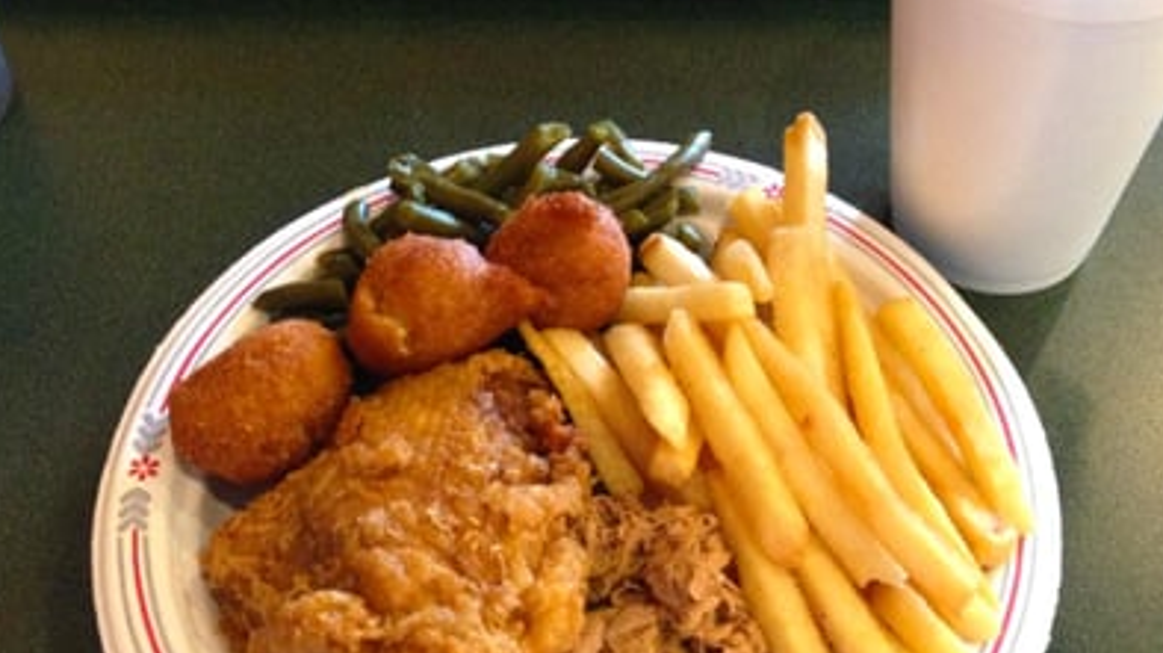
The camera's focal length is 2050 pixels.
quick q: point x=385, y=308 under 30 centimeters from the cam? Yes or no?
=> no
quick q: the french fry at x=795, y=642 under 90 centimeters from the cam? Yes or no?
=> yes
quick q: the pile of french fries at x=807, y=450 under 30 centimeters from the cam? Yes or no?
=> no
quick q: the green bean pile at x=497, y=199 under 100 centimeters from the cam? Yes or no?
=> yes
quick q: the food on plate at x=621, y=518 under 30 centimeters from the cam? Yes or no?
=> no
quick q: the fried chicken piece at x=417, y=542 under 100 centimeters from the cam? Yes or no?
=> yes
